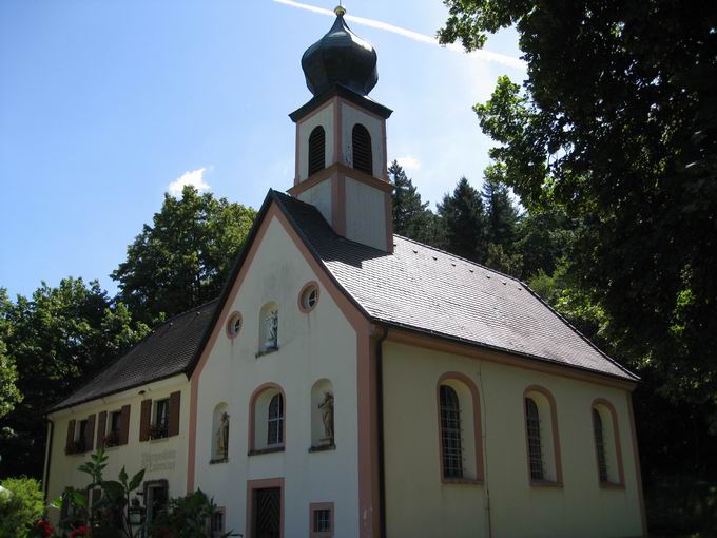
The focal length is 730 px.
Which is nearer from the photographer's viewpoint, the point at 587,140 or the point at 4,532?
the point at 4,532

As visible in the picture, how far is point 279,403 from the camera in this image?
58.7 ft

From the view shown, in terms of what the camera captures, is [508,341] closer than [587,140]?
No

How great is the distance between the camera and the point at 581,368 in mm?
20281

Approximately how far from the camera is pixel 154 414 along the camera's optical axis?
22141mm

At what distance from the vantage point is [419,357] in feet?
52.9

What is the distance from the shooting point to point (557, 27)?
1143 centimetres

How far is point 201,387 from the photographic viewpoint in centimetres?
2011

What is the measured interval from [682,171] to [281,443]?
11235 millimetres

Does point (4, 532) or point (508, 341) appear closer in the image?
point (4, 532)

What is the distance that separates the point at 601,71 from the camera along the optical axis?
1188cm

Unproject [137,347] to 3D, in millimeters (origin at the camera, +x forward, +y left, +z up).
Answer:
(28406, 8613, -3063)

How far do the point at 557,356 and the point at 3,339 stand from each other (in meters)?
25.3

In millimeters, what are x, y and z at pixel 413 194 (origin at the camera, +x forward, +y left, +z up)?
(64562, -4905, 6587)

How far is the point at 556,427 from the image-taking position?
1923 cm

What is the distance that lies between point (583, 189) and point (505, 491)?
295 inches

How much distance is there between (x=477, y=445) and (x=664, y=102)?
8.58 meters

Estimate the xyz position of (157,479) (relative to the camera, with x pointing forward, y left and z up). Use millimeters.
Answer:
(20594, 5678, -5946)

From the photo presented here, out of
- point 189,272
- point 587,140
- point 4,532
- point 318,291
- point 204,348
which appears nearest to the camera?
point 4,532

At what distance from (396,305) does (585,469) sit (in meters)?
7.58

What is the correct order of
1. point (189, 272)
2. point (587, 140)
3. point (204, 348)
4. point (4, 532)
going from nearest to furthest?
point (4, 532) < point (587, 140) < point (204, 348) < point (189, 272)

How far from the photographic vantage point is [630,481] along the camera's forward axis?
2141 centimetres

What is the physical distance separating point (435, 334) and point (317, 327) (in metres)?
2.71
